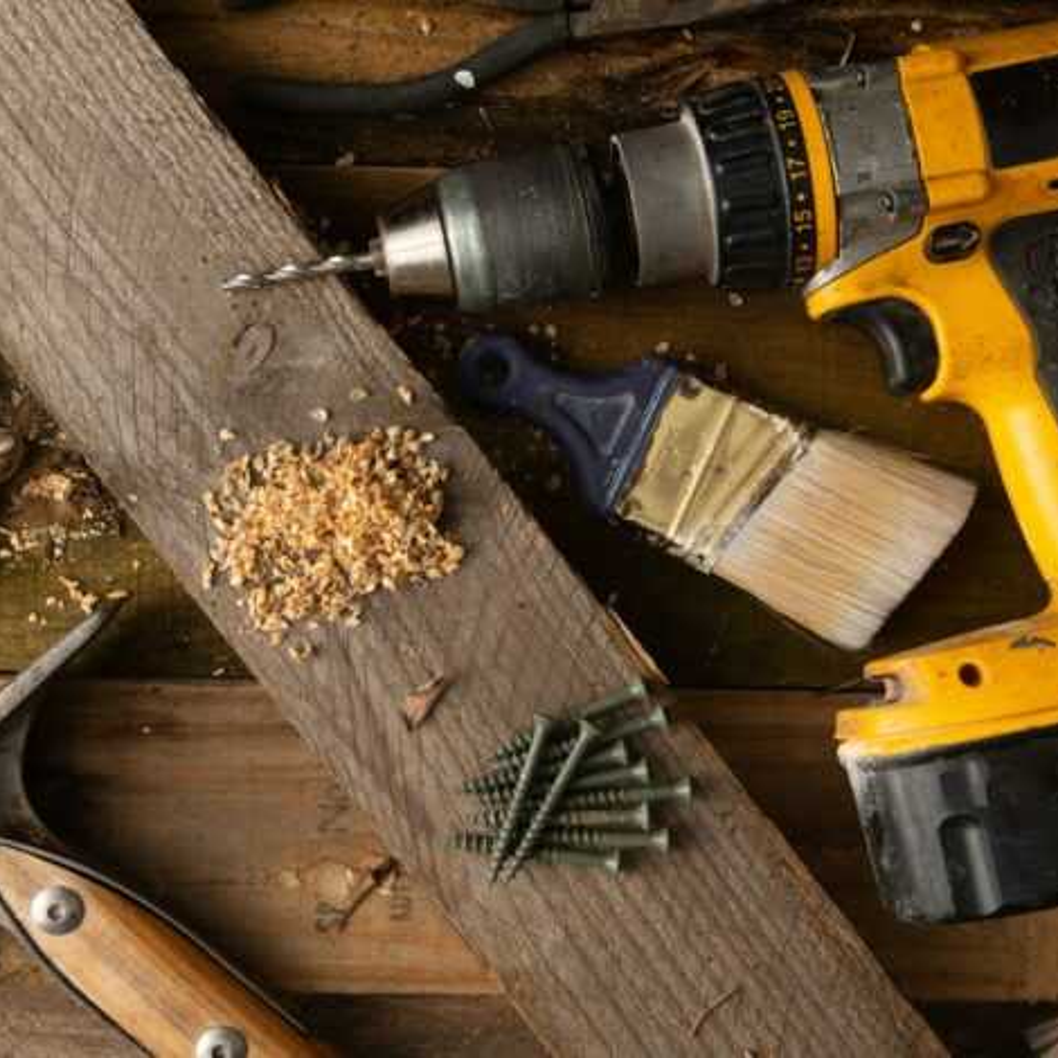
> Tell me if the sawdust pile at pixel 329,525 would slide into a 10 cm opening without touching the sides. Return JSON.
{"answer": true}
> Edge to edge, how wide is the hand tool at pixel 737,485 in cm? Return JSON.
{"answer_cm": 4.6}
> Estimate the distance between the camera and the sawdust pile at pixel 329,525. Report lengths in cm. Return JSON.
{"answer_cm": 61.1}
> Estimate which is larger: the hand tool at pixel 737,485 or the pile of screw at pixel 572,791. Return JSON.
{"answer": "hand tool"}
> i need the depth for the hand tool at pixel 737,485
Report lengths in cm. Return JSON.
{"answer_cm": 63.8}
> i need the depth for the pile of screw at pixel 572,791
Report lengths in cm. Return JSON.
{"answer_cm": 61.4}
